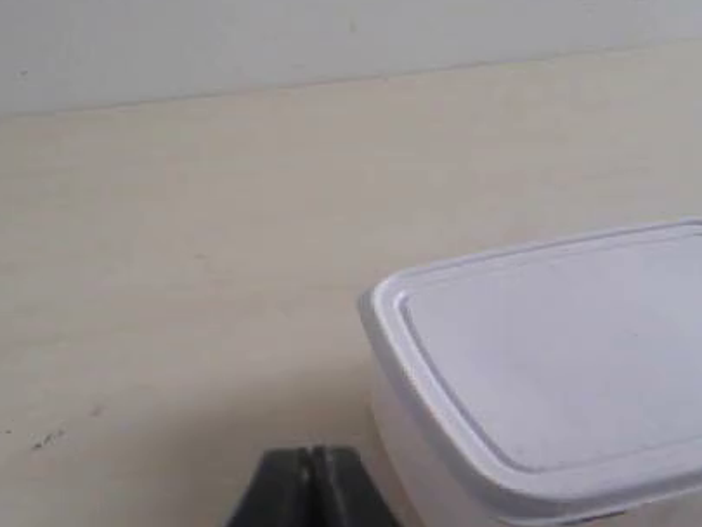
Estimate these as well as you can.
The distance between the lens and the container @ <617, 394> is 30.6 centimeters.
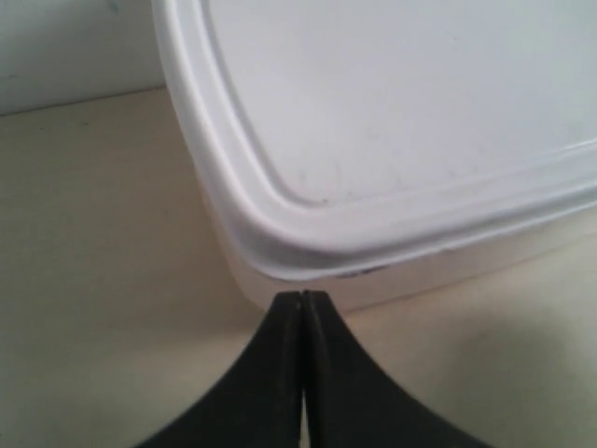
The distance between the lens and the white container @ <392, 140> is 12.6 centimeters.
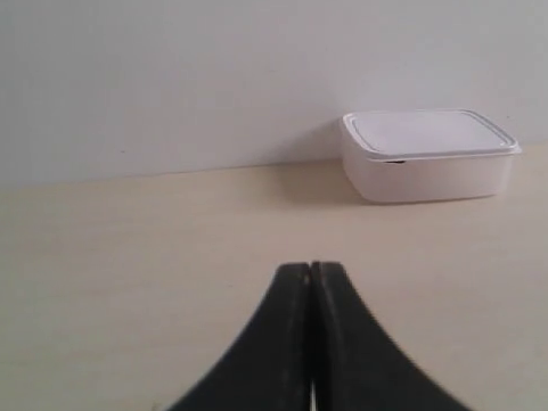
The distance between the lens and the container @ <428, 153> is 58.9 centimeters.
